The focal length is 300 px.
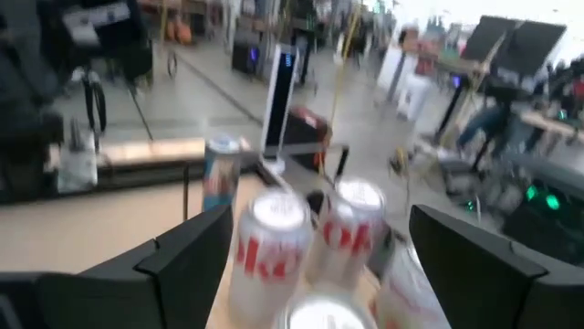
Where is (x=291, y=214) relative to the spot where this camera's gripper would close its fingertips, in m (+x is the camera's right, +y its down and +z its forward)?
(-0.014, 0.023, 0.143)

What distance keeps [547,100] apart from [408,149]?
3.794ft

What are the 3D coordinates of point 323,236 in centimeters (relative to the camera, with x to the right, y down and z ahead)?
(2.9, 7.3, 30.7)

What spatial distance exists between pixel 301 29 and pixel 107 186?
391.0cm

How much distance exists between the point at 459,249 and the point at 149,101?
10.876 ft

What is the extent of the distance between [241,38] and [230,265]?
4373 mm

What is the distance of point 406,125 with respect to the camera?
3.843 m

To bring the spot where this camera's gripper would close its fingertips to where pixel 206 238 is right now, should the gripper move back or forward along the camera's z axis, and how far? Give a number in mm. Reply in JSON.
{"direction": "back", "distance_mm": 28}

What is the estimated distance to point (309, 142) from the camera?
236.1cm

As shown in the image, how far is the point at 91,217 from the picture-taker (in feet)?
1.405

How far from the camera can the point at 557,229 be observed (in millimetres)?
1877

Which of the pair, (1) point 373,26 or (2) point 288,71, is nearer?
(2) point 288,71

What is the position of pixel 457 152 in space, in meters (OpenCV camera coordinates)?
(1.596, -0.133, 2.893)

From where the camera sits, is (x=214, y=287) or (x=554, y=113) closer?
(x=214, y=287)

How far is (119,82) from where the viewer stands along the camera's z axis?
10.668 feet

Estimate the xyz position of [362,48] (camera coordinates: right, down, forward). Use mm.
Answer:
(903, -1569, 3960)

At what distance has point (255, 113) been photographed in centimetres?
326.3

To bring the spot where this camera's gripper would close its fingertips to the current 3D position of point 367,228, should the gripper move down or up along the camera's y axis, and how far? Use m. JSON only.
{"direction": "down", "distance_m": 0.043}

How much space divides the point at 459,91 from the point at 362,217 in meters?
3.095

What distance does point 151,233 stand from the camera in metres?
0.425

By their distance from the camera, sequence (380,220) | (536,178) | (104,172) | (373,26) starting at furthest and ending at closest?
(373,26)
(536,178)
(104,172)
(380,220)

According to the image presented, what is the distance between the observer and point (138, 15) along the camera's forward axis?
0.279m

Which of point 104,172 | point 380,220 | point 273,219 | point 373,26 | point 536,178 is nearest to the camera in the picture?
point 273,219

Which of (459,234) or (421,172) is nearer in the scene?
(459,234)

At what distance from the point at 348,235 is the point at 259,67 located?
4.274 m

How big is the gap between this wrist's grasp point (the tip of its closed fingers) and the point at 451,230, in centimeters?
4.3

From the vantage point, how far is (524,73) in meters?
2.252
